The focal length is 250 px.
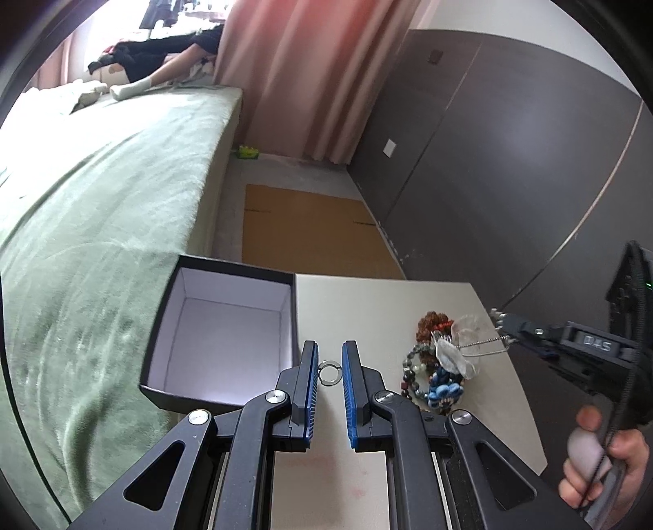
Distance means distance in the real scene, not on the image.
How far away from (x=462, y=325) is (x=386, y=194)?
1094 mm

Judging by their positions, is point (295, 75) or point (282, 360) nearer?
point (282, 360)

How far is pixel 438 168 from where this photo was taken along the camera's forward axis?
2.894 feet

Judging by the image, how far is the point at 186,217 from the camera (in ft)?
0.981

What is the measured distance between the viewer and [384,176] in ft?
4.069

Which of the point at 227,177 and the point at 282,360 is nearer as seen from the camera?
the point at 282,360

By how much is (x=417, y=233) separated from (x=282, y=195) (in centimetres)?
67.5

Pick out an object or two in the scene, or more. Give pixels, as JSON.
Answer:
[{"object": "green-covered bed", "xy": [102, 204]}]

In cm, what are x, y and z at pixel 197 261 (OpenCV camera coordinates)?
(-10.6, -1.8, 18.5)

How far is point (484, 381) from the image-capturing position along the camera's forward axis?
270mm

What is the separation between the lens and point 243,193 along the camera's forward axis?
110.1 centimetres

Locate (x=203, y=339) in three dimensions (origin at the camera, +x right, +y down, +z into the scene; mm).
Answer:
(-109, 49, 198)

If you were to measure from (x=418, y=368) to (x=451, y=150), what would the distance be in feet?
3.031

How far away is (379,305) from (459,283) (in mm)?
187

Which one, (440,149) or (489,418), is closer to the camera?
(489,418)

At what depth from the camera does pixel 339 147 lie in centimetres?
144.9

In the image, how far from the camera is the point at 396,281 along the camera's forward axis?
338 millimetres

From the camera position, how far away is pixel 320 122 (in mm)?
1289
